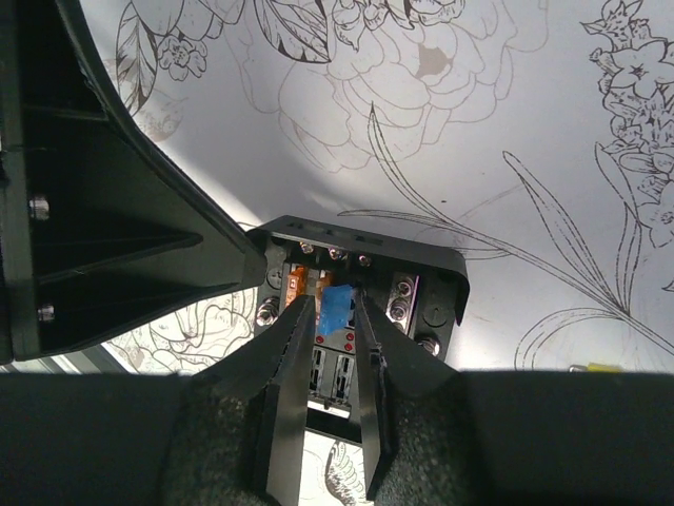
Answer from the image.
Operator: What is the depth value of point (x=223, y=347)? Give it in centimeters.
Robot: Somewhere near 22.0 centimeters.
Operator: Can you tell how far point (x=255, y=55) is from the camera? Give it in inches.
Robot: Roughly 6.9 inches from the viewpoint.
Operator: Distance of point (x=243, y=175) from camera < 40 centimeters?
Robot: yes
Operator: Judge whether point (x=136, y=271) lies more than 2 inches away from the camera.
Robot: yes
